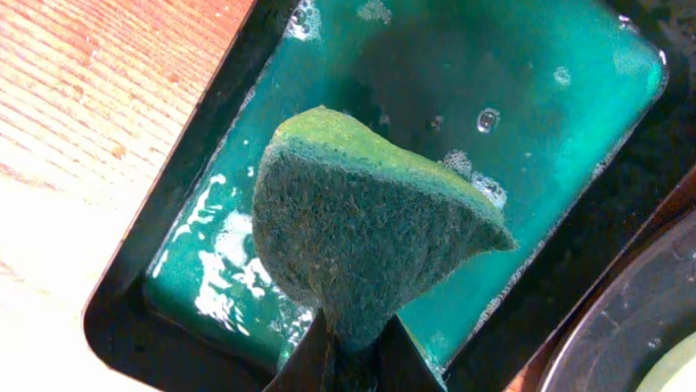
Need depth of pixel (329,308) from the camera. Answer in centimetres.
8.4 centimetres.
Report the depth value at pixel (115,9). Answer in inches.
6.6 inches.
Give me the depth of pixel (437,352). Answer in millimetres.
217 millimetres.
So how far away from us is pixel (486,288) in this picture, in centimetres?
20.8 centimetres.
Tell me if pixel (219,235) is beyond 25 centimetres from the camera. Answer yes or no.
No.
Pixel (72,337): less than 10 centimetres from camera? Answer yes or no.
No.
